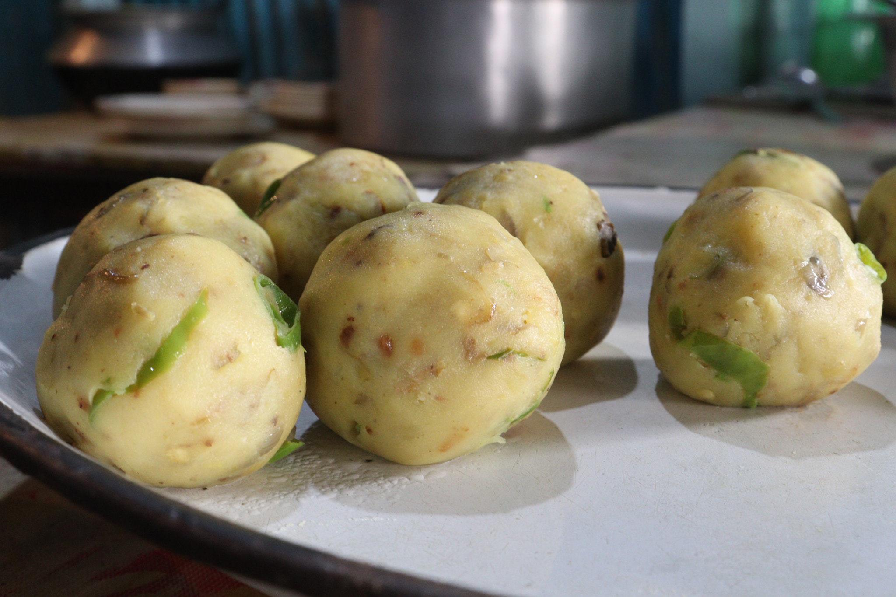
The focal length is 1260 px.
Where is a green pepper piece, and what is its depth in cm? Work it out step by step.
Pixel: (161, 353)
Edges: (91, 420), (208, 306)
Size in the image = √((208 − 91)² + (420 − 306)²) = 163 px
Actual size ≈ 2.9 cm
Depth = focal length × actual size / size in the image = 1260 × 2.9 / 163 = 22.4 cm
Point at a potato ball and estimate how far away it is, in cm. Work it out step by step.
Pixel: (173, 363)
Edges: (39, 355), (302, 371)
Size in the image = √((302 − 39)² + (371 − 355)²) = 263 px
Actual size ≈ 4.7 cm
Depth = focal length × actual size / size in the image = 1260 × 4.7 / 263 = 22.5 cm
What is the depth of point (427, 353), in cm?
23.3
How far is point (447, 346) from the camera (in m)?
0.23
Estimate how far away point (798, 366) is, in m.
0.27
